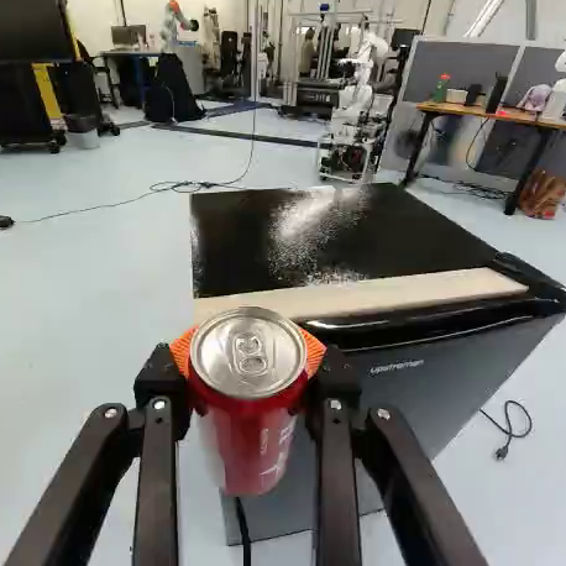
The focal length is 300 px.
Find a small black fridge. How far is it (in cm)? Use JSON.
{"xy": [438, 313], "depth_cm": 34.9}
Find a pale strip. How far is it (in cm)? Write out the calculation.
Position in the image: (462, 284)
Endpoints: (194, 314), (515, 280)
Apparent size = √((515 − 194)² + (314 − 280)²) = 323 px
True size ≈ 42.8 cm
Distance = focal length × true size ÷ apparent size = 300 × 42.8 ÷ 323 = 39.8 cm
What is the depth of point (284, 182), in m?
3.00
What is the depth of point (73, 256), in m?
1.87
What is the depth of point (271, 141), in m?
4.33
